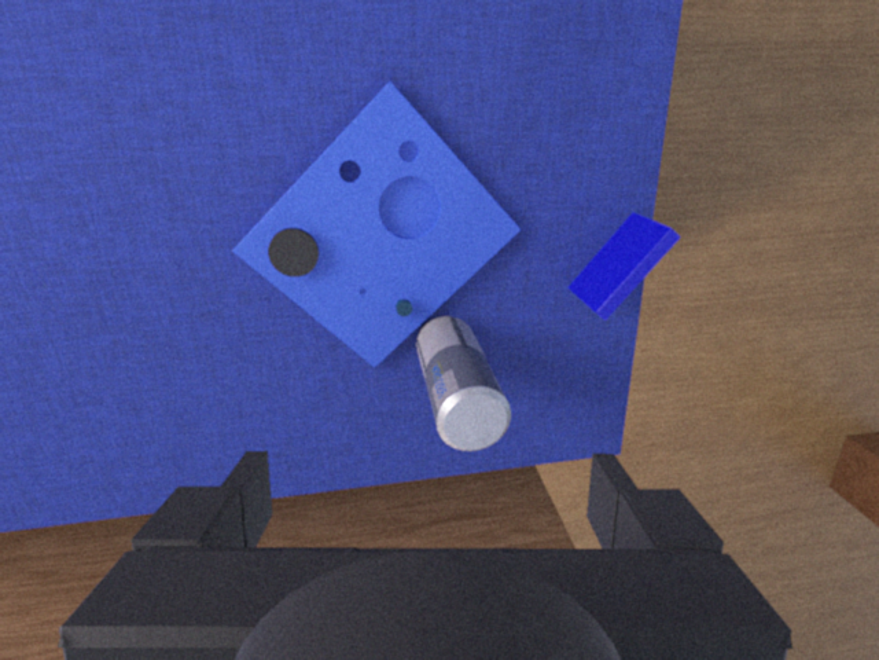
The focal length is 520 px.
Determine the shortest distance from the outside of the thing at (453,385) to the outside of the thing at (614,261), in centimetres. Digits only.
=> 9.6
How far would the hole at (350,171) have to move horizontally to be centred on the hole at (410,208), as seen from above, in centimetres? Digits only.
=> 5.4
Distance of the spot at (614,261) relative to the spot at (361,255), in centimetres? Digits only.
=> 21.2
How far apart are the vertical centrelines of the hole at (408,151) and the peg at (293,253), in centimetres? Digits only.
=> 12.1
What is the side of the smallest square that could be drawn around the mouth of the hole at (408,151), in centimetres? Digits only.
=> 1.6
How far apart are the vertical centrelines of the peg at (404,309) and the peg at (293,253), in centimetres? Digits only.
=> 10.2
